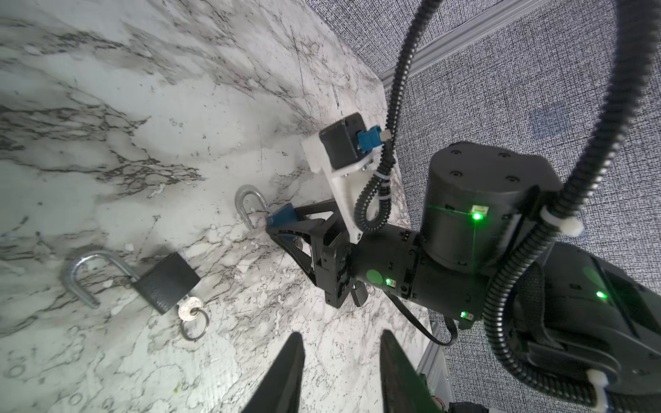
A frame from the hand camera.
Q1. Exercise: find the lateral displacement from the fingertips to the ringed key near column 190, row 310.
A) right 11.5 centimetres
B) left 11.5 centimetres
A1. B) left 11.5 centimetres

Q2. if the hand moves 20 centimetres straight ahead, does it still fall short of the black padlock near column 167, row 283
A) No
B) Yes
A2. A) No

Q3. Lateral shift needed to align the end effector with the black padlock near column 167, row 283?
A) left 12.2 centimetres
B) right 12.2 centimetres
A3. A) left 12.2 centimetres

